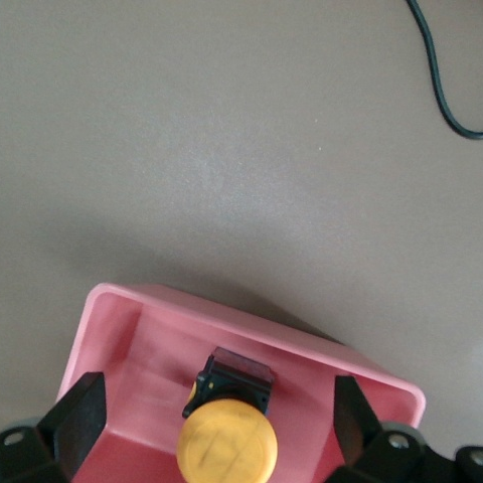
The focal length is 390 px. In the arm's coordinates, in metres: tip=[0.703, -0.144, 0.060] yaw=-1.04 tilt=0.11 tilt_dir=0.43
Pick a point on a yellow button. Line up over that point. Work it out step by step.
Yellow button: pixel (224, 441)
Going straight down, the gripper lands at: (223, 384)
Error right in the picture ≈ 0.001 m
Error up in the picture ≈ -0.016 m
Picture right, in the arm's axes = (cos(yaw), sin(yaw)) = (cos(-1.04), sin(-1.04)) = (0.506, -0.862)
Picture up, in the arm's axes = (-sin(yaw), cos(yaw)) = (0.862, 0.506)
Move = error right × picture right + error up × picture up = 0.001 × (0.506, -0.862) + (-0.016) × (0.862, 0.506) = (-0.013, -0.009) m
New position = tip + move = (0.703, -0.144) + (-0.013, -0.009) = (0.690, -0.153) m
Length of the move = √((-0.013)² + (-0.009)²) = 0.016 m
Lined up already (within 0.02 m)? 0.016 < 0.02, so yes
